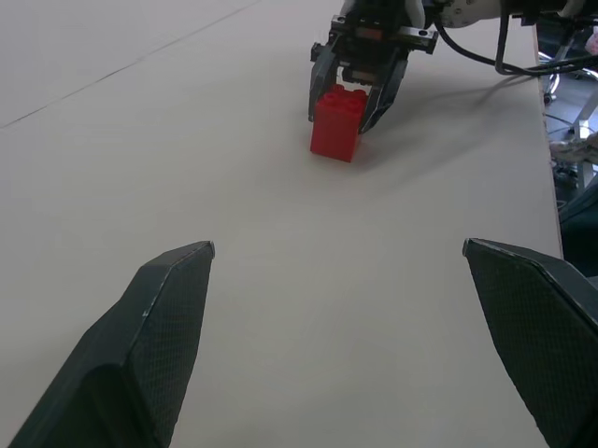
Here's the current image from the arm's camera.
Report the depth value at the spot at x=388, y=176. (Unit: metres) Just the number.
0.253

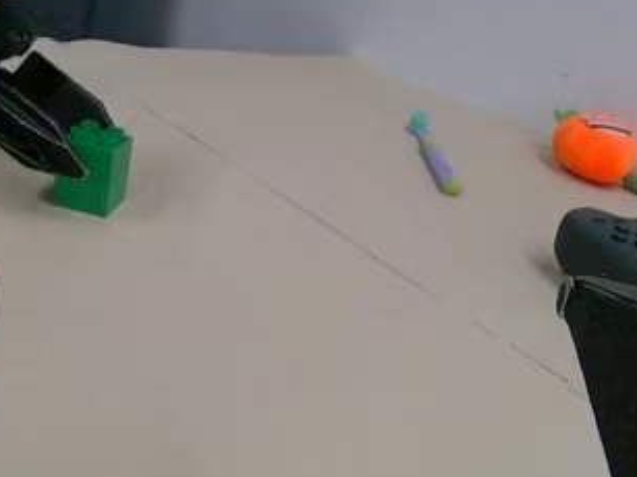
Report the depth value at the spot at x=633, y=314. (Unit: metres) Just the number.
0.089

